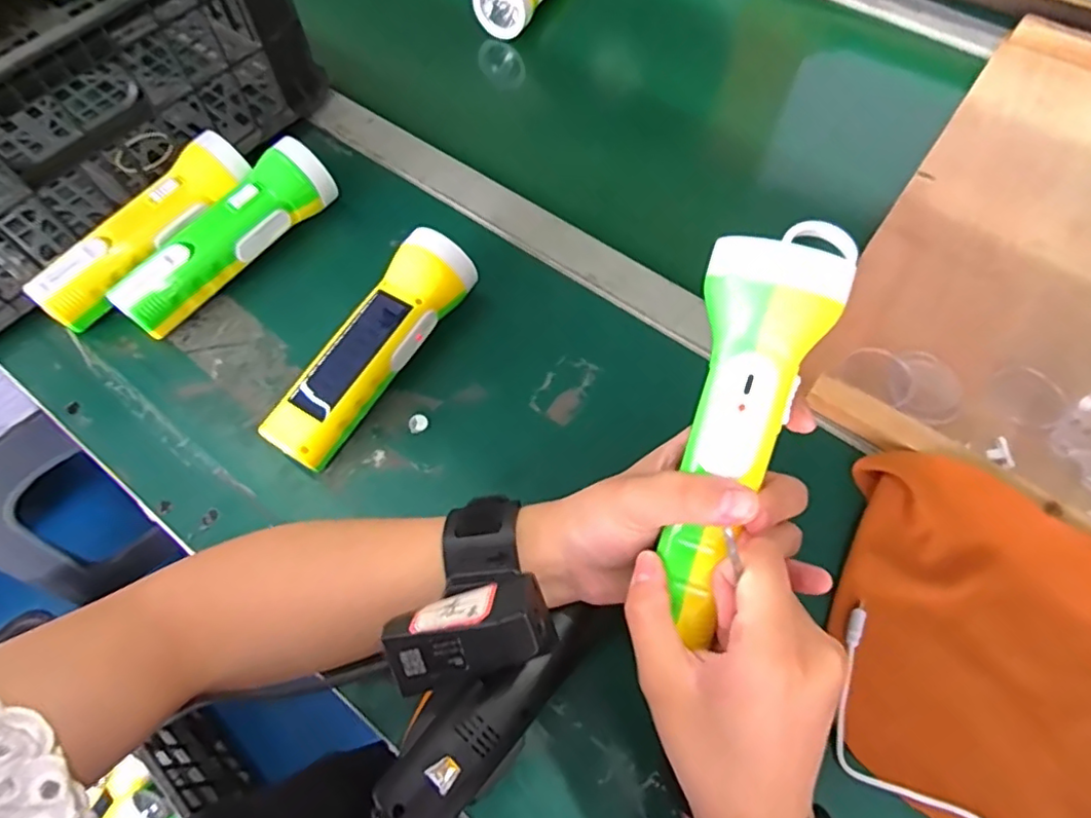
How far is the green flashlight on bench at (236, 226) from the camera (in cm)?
44.4
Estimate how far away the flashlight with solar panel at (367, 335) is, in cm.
39.8
